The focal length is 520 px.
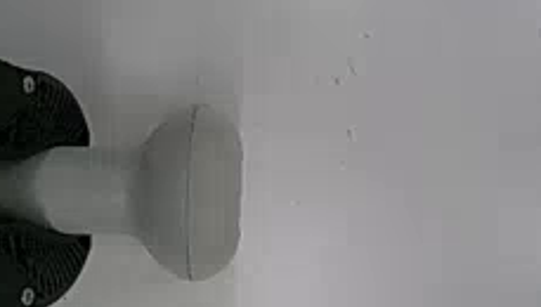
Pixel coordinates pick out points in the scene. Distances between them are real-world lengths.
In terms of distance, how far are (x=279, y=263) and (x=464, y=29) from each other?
0.202 m

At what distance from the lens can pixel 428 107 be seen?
0.334m

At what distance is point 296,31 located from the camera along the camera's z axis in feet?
0.910

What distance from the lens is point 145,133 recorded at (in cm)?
23.4

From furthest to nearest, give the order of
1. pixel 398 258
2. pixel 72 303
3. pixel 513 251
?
pixel 513 251
pixel 398 258
pixel 72 303

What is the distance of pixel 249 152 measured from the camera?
264mm

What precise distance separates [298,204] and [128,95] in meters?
0.108

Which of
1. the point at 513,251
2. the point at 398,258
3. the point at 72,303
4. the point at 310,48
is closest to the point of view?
the point at 72,303

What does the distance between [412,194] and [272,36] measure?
0.450ft

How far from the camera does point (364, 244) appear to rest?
308 millimetres

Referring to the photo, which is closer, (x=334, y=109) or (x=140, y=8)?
(x=140, y=8)

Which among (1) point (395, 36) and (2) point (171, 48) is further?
(1) point (395, 36)

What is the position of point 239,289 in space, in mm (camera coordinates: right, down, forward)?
(-16, 71, 262)

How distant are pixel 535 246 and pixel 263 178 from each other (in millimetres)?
259

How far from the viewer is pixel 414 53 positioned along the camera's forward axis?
325mm

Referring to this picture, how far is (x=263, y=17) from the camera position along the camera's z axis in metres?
0.266

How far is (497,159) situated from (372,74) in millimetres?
133

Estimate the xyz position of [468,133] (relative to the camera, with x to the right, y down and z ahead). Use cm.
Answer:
(13.5, -1.3, 35.6)

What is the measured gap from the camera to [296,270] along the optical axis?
0.923 feet

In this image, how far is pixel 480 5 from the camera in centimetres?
35.9

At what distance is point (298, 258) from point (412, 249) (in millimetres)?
89

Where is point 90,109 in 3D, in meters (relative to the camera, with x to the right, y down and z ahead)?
(-0.078, -0.019, 0.220)
